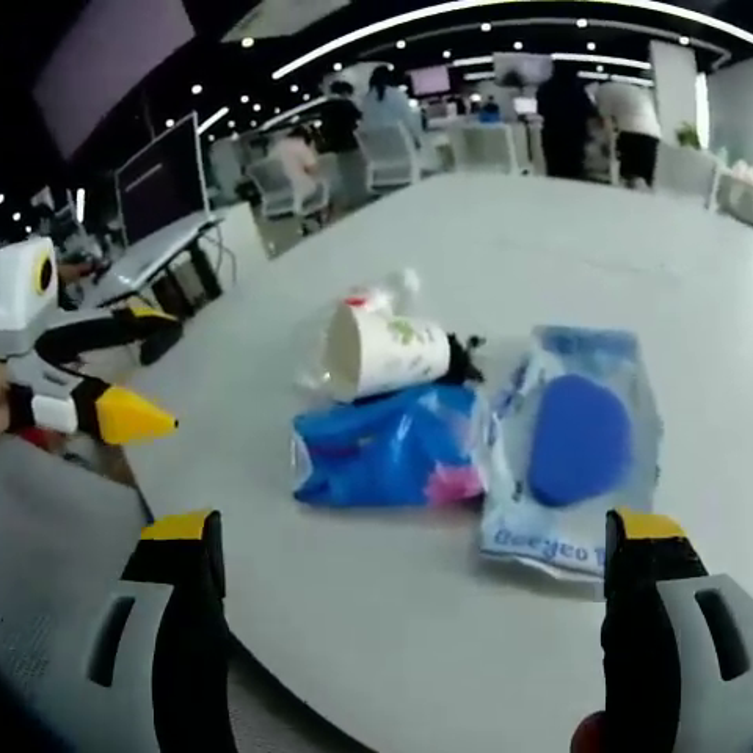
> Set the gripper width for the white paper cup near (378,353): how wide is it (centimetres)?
5.4 cm.
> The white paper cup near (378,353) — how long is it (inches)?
3.7 in.
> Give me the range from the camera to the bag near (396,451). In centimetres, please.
20.4 cm.
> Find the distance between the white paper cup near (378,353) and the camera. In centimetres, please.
22.6 cm.
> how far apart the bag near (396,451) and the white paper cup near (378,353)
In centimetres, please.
6.7 cm.
